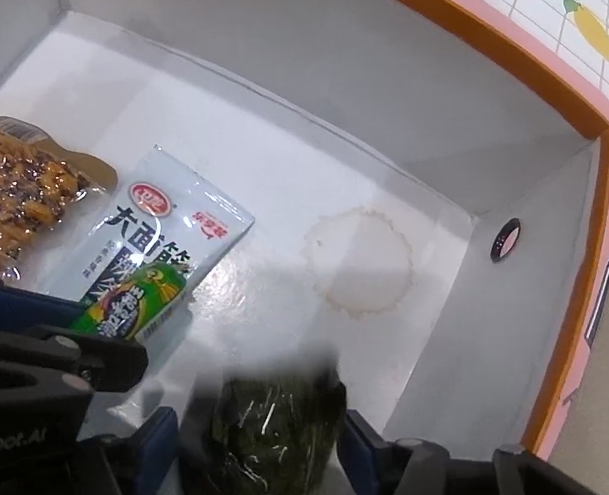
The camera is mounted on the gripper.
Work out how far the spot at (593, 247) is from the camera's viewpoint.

137 mm

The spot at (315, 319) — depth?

225 mm

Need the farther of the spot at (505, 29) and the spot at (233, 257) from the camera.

The spot at (505, 29)

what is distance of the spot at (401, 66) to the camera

190 mm

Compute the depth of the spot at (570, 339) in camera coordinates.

125 mm

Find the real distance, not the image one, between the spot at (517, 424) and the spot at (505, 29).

315 mm

